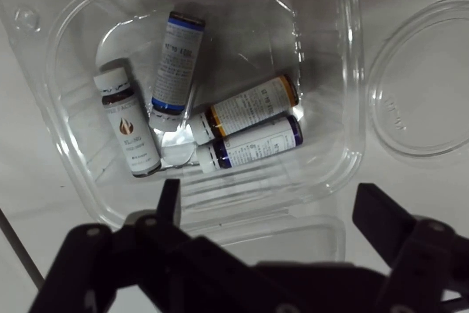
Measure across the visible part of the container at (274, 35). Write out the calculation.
Actual span ≈ 24.7 cm
Edges: (42, 115), (364, 115)
Span in the image = 364 - 42 = 322 px
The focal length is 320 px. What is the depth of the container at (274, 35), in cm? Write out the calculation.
Distance = focal length × actual span / span in the image = 320 × 24.7 / 322 = 24.5 cm
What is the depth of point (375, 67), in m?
0.24
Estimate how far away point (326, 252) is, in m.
0.30
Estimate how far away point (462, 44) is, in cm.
23.8
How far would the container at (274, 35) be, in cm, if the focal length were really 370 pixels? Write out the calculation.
Distance = focal length × actual span / span in the image = 370 × 24.7 / 322 = 28.4 cm
